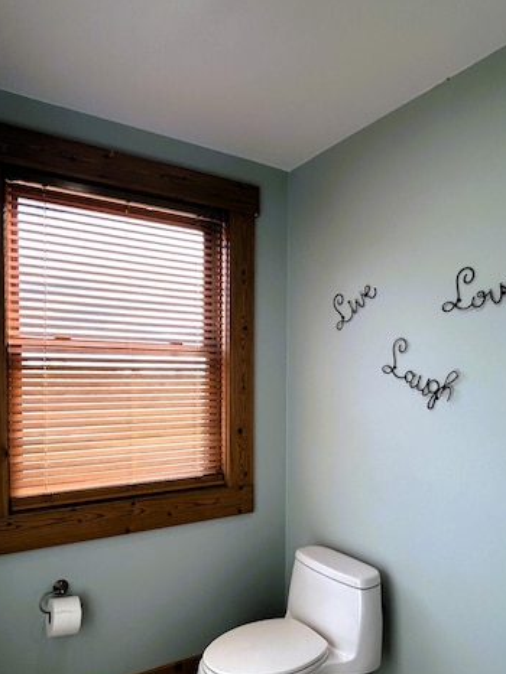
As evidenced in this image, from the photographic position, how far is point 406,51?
1.70 m

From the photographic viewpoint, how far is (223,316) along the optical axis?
2.35 m

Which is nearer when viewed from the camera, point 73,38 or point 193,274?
point 73,38

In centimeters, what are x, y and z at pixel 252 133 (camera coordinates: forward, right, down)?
(222, 0, -83)

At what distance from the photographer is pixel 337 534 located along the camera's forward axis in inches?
83.0

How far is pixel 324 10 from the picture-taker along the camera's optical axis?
4.99 feet

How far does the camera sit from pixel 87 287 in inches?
79.6

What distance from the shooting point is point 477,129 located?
68.1 inches

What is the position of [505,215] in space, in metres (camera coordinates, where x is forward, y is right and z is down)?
(1.62, 0.79, -0.36)

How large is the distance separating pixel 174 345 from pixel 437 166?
124cm

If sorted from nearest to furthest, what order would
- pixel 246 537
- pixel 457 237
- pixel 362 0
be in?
pixel 362 0 < pixel 457 237 < pixel 246 537

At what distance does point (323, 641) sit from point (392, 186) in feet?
5.82

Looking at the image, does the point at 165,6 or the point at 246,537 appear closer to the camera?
the point at 165,6

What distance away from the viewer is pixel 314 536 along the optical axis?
7.32 feet

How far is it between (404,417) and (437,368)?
23 centimetres

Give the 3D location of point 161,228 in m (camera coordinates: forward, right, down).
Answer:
(2.23, -0.40, -0.45)

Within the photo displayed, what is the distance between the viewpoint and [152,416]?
213 cm

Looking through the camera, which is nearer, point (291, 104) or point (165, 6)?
point (165, 6)

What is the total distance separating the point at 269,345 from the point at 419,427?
0.89 metres

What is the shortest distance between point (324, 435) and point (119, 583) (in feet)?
3.61

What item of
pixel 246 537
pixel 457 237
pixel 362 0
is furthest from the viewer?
pixel 246 537

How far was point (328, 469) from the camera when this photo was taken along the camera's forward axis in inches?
86.4

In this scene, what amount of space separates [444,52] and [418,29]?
0.15 metres
